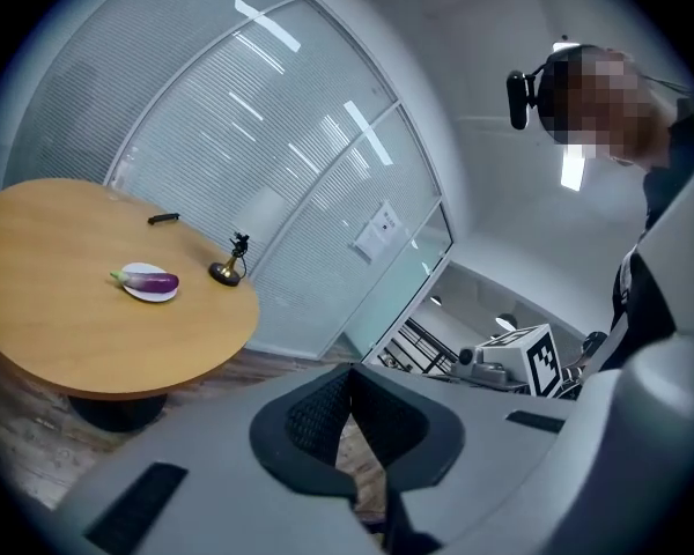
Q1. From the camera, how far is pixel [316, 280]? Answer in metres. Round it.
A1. about 1.40 metres

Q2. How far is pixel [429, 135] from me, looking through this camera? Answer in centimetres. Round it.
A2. about 128 centimetres

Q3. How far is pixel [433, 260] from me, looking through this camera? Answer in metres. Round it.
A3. about 2.23 metres

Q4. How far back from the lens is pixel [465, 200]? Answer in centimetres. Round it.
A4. about 195 centimetres

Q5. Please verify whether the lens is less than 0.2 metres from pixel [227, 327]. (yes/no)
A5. no

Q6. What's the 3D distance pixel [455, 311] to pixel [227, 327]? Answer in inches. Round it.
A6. about 229 inches

